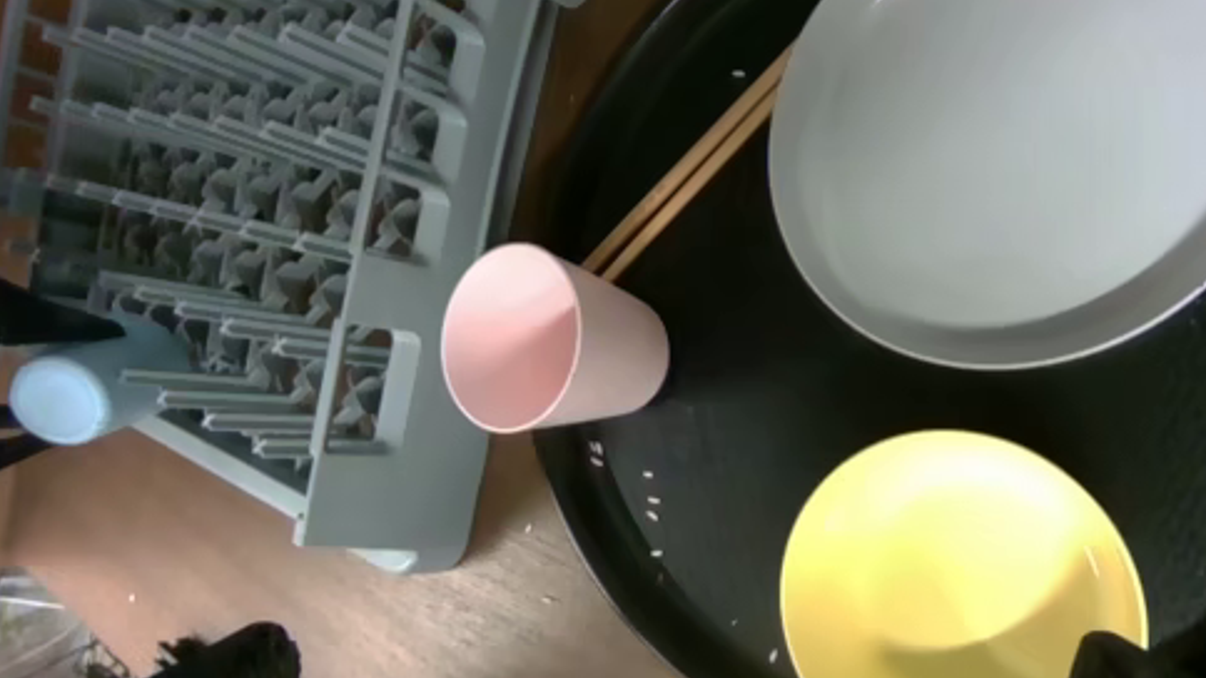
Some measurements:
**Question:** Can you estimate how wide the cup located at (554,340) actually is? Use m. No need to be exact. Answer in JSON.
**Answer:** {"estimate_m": 0.10}

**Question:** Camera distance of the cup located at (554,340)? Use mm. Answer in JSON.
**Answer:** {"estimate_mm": 359}

